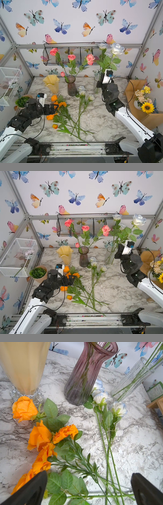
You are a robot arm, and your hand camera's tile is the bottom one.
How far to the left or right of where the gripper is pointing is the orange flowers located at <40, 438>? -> 12 cm left
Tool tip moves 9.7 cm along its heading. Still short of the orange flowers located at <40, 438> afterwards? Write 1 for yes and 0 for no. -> 1
